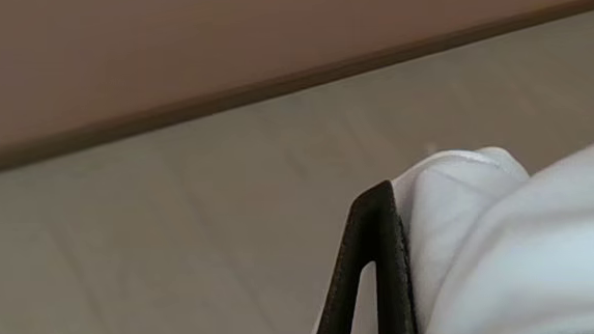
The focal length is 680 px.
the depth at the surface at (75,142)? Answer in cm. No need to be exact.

100

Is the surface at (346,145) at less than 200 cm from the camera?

yes

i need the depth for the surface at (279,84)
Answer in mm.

1159

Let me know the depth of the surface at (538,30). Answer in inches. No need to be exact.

60

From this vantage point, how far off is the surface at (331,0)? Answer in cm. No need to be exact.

106

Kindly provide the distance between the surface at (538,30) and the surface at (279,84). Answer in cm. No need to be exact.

70

